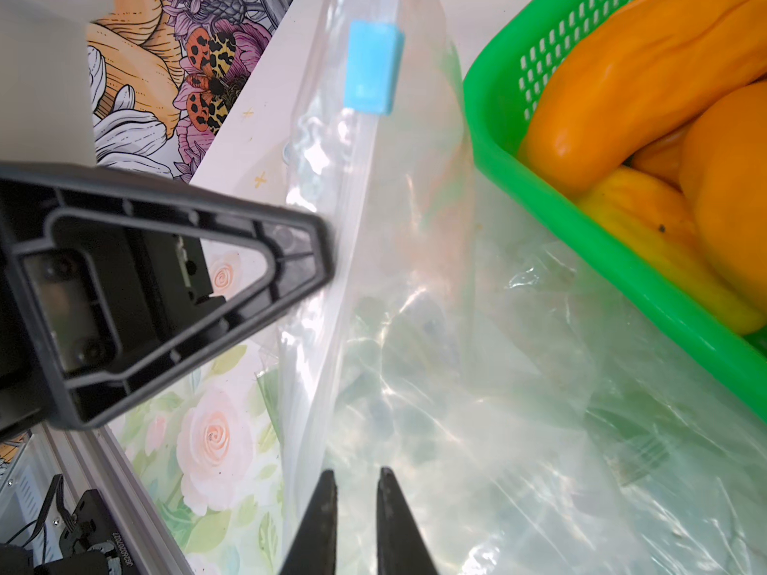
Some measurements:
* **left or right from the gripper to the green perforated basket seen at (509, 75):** right
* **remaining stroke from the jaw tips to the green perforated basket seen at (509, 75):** 20.0 centimeters
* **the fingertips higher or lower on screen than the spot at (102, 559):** higher
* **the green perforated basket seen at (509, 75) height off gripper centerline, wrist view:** up by 11.2 centimeters
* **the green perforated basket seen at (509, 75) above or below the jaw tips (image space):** above
